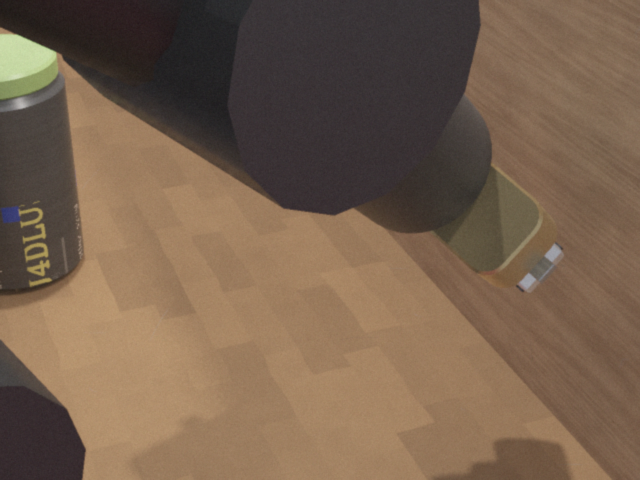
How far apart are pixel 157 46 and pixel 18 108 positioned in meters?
0.41

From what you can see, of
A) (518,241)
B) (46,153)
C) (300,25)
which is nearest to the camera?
(300,25)

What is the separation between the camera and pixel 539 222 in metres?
0.42

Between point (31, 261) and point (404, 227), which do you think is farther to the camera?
point (31, 261)

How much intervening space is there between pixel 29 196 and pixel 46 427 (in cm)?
37.5

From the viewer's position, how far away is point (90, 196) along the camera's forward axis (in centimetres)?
84.4

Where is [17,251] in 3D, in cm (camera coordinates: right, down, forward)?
(-19.8, 0.8, 70.7)

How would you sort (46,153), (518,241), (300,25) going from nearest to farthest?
1. (300,25)
2. (518,241)
3. (46,153)

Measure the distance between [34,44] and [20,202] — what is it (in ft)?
0.34

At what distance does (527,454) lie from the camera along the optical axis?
0.60 m

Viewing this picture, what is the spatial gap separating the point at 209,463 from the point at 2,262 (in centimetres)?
22.0

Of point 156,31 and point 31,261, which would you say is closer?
point 156,31

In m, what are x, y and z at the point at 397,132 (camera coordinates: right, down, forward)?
(0.022, -0.031, 0.309)

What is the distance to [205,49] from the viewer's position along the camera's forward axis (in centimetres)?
26.8

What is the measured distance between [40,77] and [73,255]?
132 millimetres

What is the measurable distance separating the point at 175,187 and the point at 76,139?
0.13 meters

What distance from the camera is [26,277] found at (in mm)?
718

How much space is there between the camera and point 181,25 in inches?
10.81

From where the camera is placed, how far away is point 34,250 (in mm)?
711

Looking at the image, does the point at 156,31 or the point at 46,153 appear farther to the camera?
the point at 46,153

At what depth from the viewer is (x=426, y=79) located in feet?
1.01

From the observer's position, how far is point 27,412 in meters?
0.33

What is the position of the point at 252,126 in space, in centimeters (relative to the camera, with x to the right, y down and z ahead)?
(-1.7, -2.9, 27.2)
